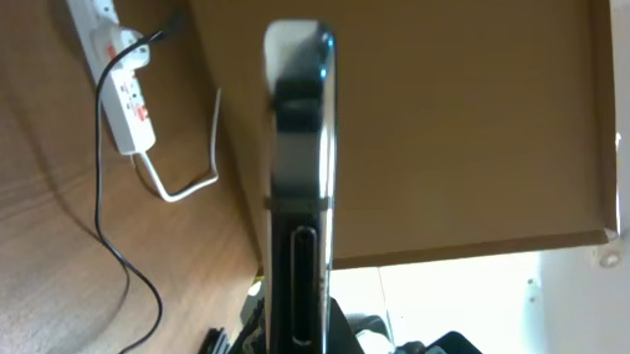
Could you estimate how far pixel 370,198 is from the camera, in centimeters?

90.0 centimeters

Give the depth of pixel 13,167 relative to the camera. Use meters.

0.347 meters

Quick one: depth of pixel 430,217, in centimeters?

89.6 centimeters

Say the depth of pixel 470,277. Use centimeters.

219.7 centimeters

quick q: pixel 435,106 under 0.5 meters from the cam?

nope

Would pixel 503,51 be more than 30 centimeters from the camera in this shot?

yep

